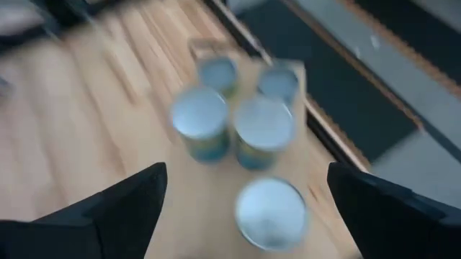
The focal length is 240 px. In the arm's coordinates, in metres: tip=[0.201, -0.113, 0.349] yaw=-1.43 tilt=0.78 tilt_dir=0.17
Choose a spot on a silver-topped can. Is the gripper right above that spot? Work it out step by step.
Silver-topped can: pixel (271, 208)
Going straight down, the gripper lands at: (244, 205)
Error right in the image ~ 0.026 m
Error up in the image ~ -0.004 m
Image right, in the arm's axes = (cos(yaw), sin(yaw)) = (cos(-1.43), sin(-1.43)) = (0.140, -0.990)
Image up, in the arm's axes = (-sin(yaw), cos(yaw)) = (0.990, 0.140)
Move = error right * image right + error up * image up = 0.026 * (0.140, -0.990) + (-0.004) * (0.990, 0.140) = (0.000, -0.026) m
New position = tip + move = (0.201, -0.113) + (0.000, -0.026) = (0.201, -0.139) m
Distance to move = sqrt(0.000**2 + (-0.026)**2) = 0.026 m
Lined up (within 0.02 m)? 0.026 >= 0.02, so no
